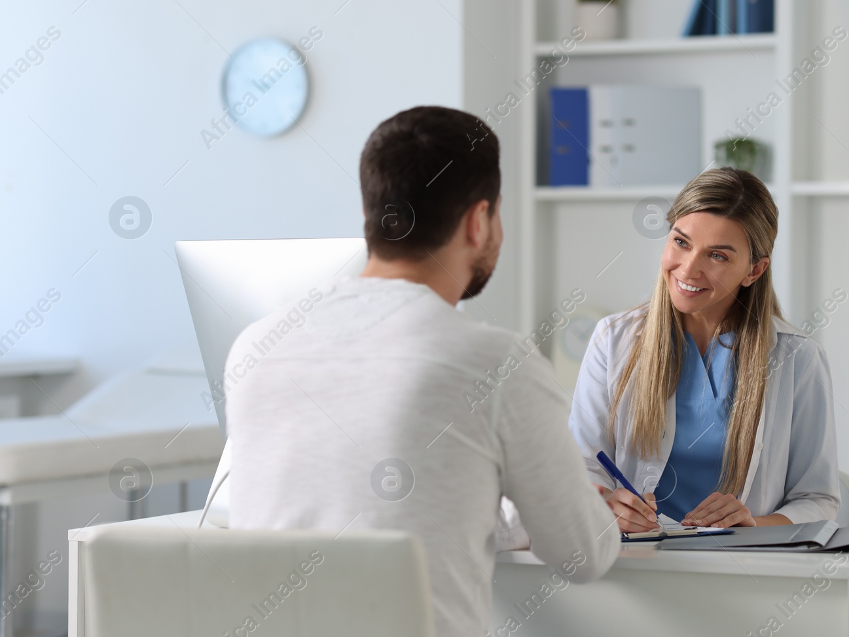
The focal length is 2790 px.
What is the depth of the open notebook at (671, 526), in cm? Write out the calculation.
Endpoints: (621, 540), (732, 529)
Physical size ≈ 21.7 cm
Apparent size = √((732 - 621)² + (540 - 529)²) = 112 px
Depth = focal length · physical size / apparent size = 2790 · 21.7 / 112 = 540.6 cm
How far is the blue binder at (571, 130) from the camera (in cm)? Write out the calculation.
Endpoints: (569, 87), (569, 185)
Physical size ≈ 26.5 cm
Apparent size = 185 - 87 = 98 px
Depth = focal length · physical size / apparent size = 2790 · 26.5 / 98 = 754.4 cm
